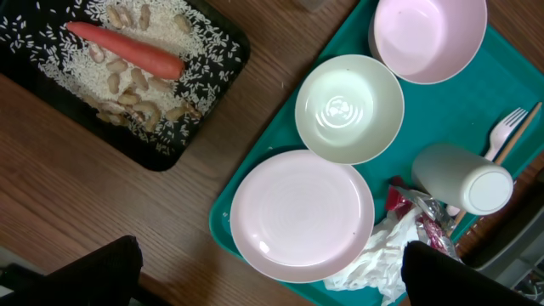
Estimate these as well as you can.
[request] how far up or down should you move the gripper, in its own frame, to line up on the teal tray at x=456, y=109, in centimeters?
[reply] 3 centimeters down
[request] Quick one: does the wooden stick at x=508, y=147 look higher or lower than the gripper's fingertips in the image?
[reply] higher
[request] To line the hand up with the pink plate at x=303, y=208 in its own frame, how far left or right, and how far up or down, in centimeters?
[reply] 4 centimeters to the right; 16 centimeters down
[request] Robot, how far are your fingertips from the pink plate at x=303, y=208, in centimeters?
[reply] 28 centimeters
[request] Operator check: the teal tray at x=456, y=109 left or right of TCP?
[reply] right
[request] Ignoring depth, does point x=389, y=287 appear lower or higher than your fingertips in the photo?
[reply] lower
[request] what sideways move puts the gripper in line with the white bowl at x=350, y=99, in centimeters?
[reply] 9 centimeters to the right
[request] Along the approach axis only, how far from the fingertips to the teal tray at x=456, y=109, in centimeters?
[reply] 27 centimeters
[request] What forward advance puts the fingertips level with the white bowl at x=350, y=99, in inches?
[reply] 10 inches
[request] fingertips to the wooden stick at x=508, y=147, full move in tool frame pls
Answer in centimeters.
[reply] 31 centimeters to the right; 8 centimeters down; 25 centimeters forward
